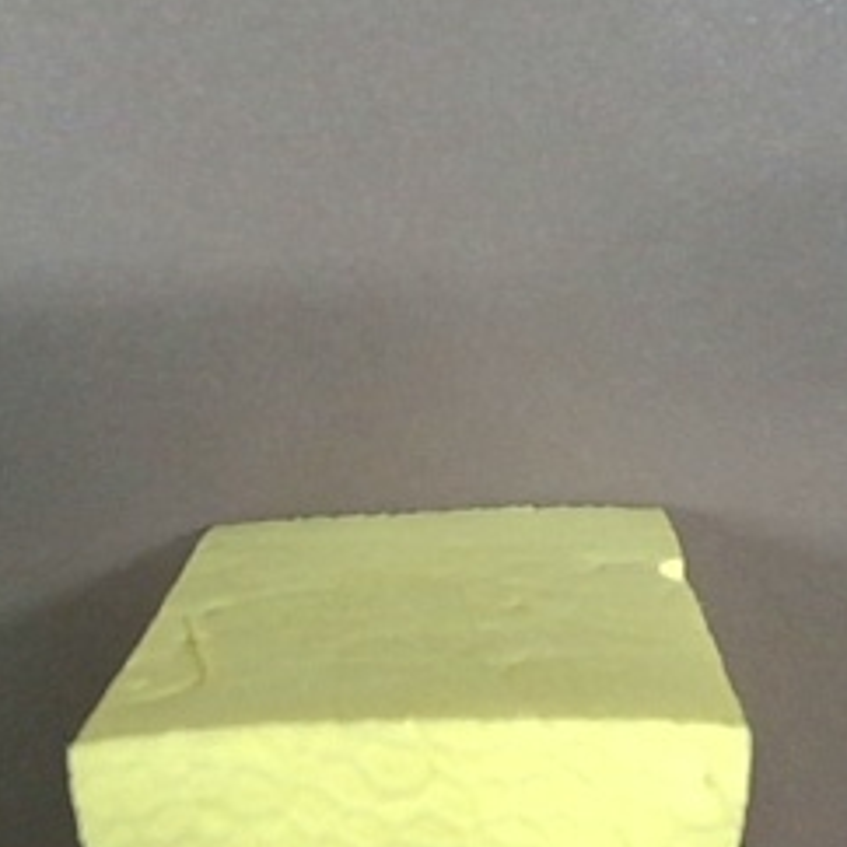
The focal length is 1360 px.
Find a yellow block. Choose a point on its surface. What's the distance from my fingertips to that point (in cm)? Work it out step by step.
Where the fingertips would meet: pixel (440, 824), depth ≈ 16.4 cm
Yellow block: pixel (407, 778), depth ≈ 11.4 cm
Forward = object depth − fingertip depth = 11.4 − 16.4 = -5.0 cm
Right of the fingertips ≈ 0.1 cm
Down from the fingertips ≈ -2.2 cm
Distance = √(forward² + right² + down²) = √((-5.0)² + 0.1² + (-2.2)²) = 5.5 cm
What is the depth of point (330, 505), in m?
0.17
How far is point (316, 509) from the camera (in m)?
0.17
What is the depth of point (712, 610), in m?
0.18
